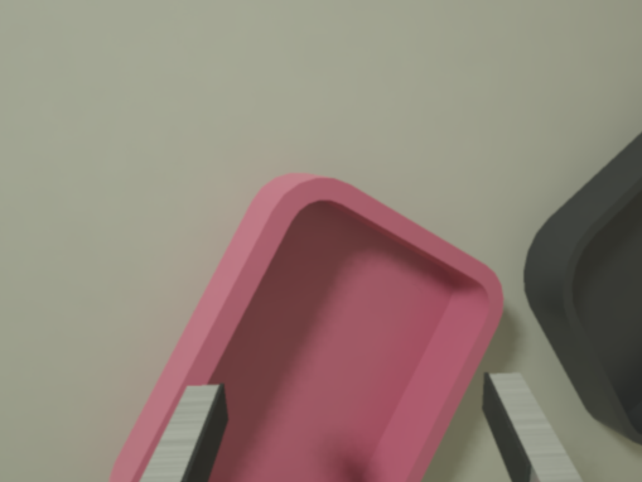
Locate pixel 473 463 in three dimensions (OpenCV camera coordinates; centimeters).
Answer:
(8.1, 11.8, 26.7)

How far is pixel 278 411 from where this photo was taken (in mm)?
218

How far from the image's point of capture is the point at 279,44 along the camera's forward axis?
0.195 metres

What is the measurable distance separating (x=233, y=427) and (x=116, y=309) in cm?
6.6

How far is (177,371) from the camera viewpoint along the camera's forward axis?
0.606 feet

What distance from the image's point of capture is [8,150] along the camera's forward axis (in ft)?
0.565

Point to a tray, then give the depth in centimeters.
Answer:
(321,367), 22.2 centimeters

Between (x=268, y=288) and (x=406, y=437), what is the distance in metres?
0.091

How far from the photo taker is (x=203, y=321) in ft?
0.606

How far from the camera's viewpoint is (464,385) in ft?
0.711

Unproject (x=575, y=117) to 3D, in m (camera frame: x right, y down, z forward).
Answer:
(0.129, -0.062, 0.251)

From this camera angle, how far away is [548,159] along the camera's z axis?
0.818 feet

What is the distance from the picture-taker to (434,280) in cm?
23.4
